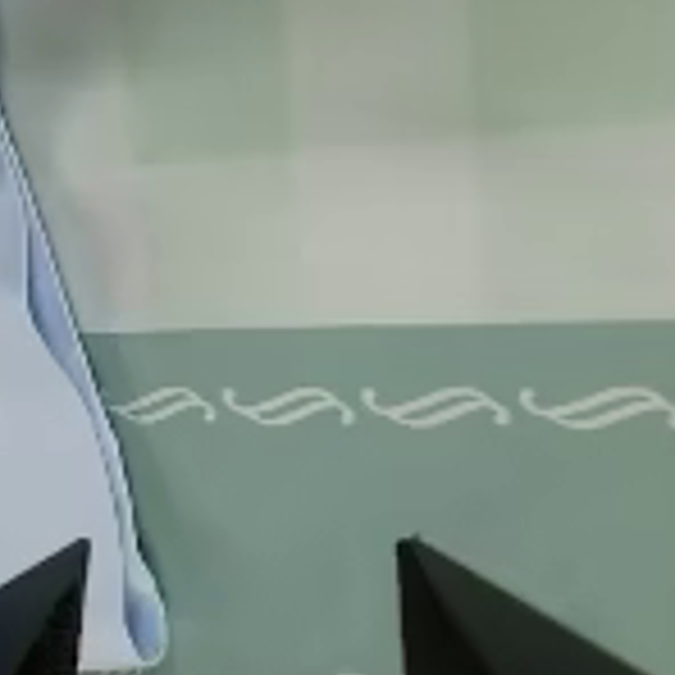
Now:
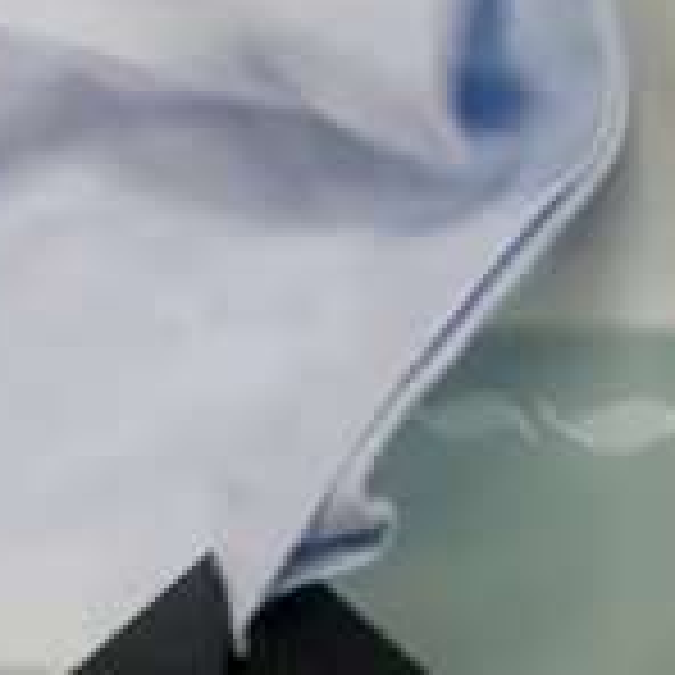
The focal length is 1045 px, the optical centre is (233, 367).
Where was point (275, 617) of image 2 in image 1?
on the gripper
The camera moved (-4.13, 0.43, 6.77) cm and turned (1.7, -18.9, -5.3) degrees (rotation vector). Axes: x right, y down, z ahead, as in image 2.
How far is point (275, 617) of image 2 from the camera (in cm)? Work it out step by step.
Same point in image 1: it moves with the camera, so can't triangulate
Depth by eye ≈ 16.1 cm
